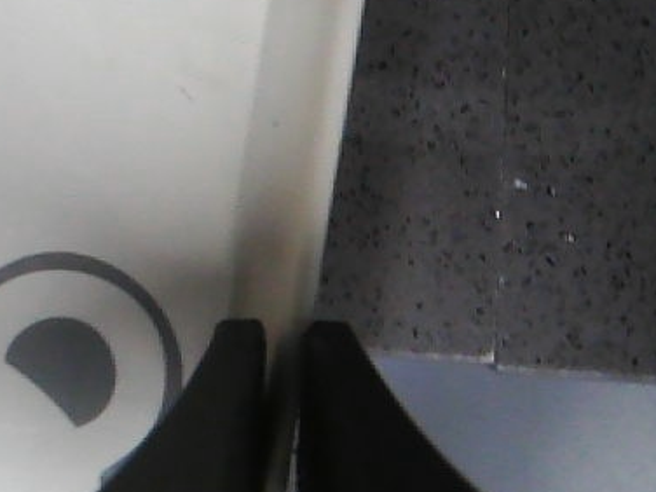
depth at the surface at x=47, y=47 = 13.2 centimeters
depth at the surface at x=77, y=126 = 13.2 centimeters
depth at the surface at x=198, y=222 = 13.2 centimeters
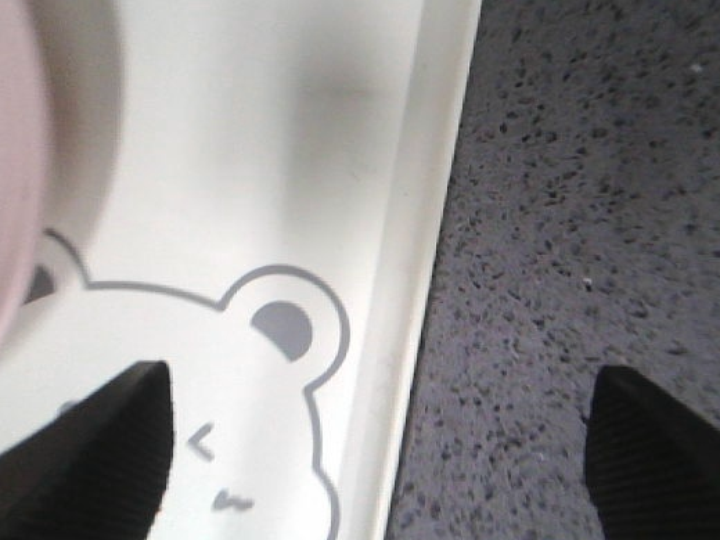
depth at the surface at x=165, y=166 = 18.2 centimeters
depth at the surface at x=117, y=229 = 18.5 centimeters
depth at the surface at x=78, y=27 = 17.7 centimeters
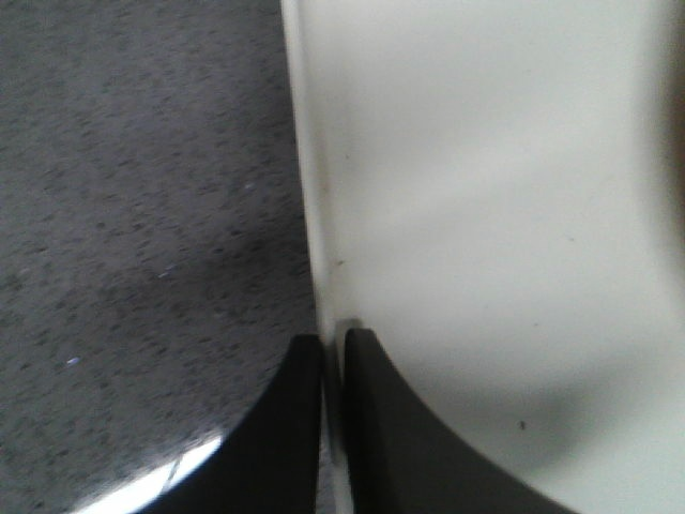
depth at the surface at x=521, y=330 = 15.1 centimeters
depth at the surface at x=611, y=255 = 15.2 centimeters
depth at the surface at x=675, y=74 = 15.1 centimeters
